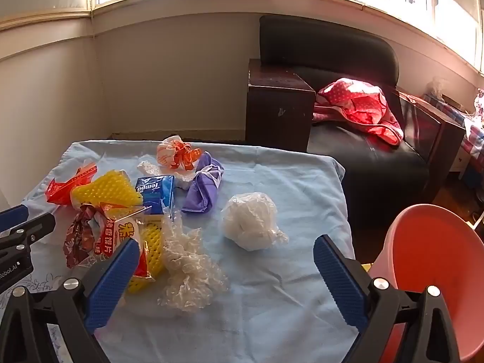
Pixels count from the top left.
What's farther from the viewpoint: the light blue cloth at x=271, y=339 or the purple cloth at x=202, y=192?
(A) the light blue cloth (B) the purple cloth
(B) the purple cloth
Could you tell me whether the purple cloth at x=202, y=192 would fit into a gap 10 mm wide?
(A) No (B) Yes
(A) No
